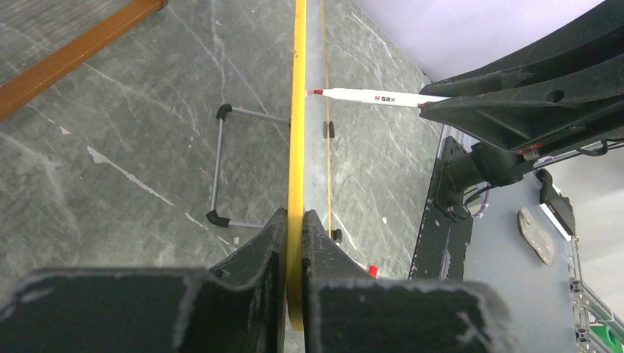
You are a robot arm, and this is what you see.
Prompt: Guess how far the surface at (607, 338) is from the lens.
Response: 76.9 centimeters

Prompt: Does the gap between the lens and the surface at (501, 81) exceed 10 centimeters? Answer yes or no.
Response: Yes

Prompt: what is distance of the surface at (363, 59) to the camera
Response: 63.0 centimeters

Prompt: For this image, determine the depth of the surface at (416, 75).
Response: 72.4 centimeters

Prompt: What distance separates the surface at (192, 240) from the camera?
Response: 33.3 centimeters

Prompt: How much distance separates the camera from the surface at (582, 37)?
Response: 18.7 centimeters

